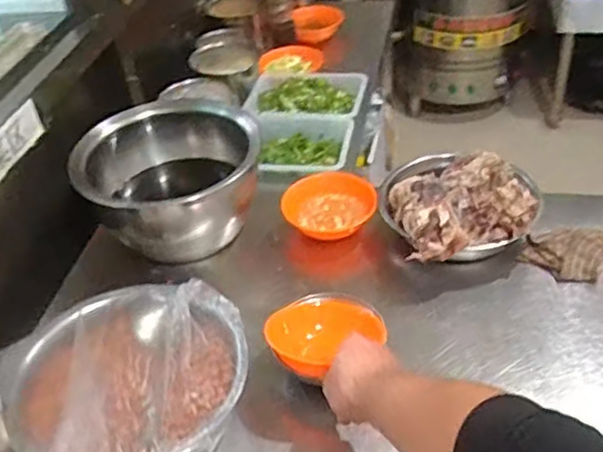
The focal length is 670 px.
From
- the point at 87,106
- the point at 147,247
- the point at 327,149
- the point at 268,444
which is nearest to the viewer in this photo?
the point at 268,444

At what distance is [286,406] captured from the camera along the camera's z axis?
0.86 m

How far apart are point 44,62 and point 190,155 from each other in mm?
256

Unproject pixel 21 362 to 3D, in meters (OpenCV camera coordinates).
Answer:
(-0.334, 0.164, 0.803)

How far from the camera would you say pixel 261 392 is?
33.44 inches

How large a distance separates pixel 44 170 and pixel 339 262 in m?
0.48

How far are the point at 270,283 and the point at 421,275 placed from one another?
10.69 inches

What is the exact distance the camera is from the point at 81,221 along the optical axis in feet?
3.59

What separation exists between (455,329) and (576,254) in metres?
0.23

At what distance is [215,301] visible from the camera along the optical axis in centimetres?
85.3

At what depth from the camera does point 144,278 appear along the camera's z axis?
1120 mm

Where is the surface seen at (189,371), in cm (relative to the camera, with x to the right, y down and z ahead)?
(-13.2, 17.1, 78.9)

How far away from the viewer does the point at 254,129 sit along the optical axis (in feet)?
3.61

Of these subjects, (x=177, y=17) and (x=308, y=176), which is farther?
(x=177, y=17)

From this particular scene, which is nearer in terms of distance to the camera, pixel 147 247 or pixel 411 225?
pixel 411 225

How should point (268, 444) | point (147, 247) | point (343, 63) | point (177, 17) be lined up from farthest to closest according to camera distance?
point (343, 63), point (177, 17), point (147, 247), point (268, 444)

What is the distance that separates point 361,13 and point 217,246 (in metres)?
1.01

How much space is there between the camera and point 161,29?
1.65 metres

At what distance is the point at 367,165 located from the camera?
1.49 meters

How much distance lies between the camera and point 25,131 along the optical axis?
962mm

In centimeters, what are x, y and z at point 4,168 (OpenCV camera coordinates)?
(-40.2, -7.7, 92.3)

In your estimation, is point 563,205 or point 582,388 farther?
point 563,205

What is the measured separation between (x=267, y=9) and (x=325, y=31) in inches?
7.06
